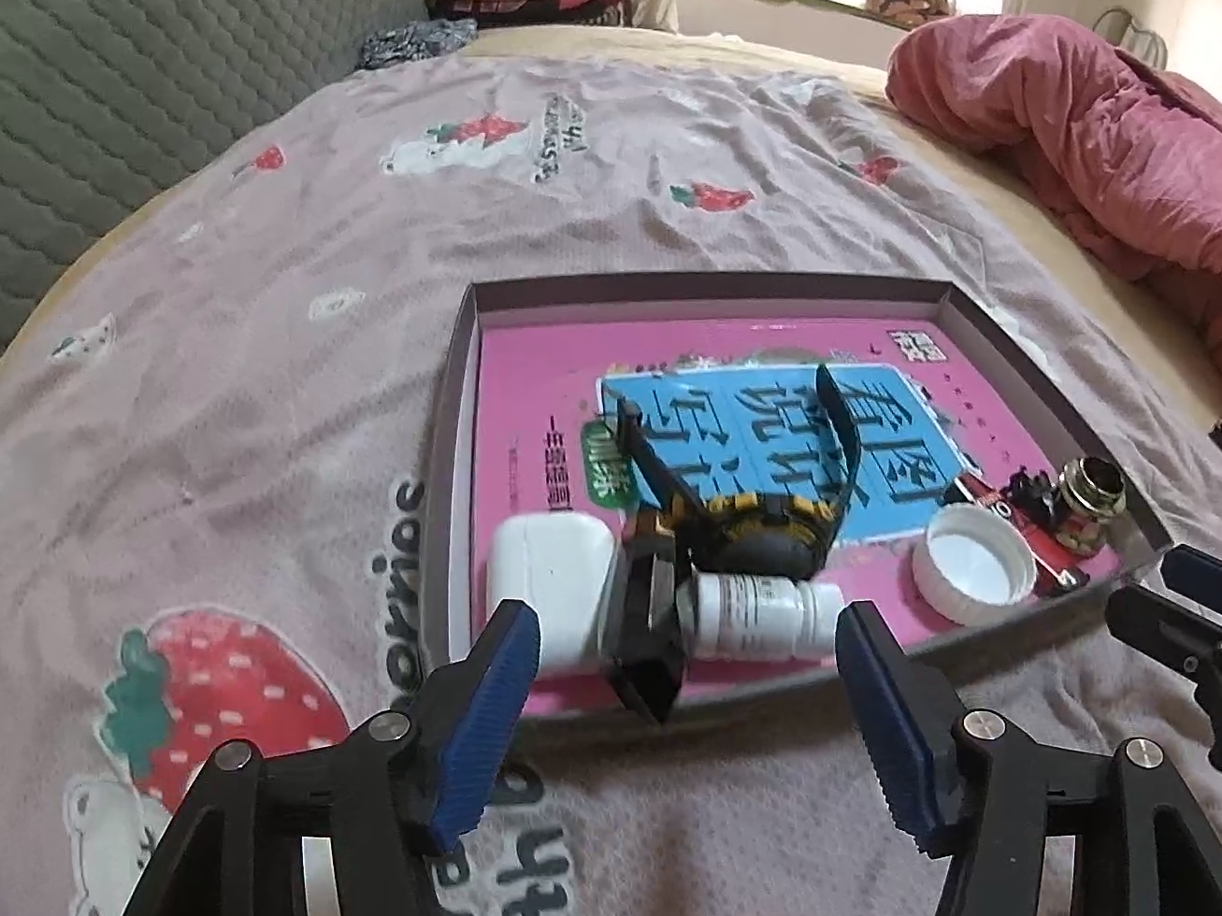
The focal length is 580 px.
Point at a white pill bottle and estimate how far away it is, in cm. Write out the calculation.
Pixel: (759, 615)
Endpoints: (759, 661), (764, 577)
Size in pixels = √((764 − 759)² + (661 − 577)²) = 84 px
Physical size ≈ 2.6 cm
Distance from the camera = focal length × physical size ÷ size in pixels = 580 × 2.6 ÷ 84 = 18.0 cm
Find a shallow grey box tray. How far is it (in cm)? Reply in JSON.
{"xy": [455, 400], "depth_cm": 23.0}
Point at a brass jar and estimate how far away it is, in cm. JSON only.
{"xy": [1091, 498], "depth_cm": 21.6}
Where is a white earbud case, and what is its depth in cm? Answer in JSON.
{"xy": [553, 582], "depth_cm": 17.4}
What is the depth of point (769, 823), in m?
0.156
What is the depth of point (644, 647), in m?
0.130
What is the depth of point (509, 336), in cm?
29.0
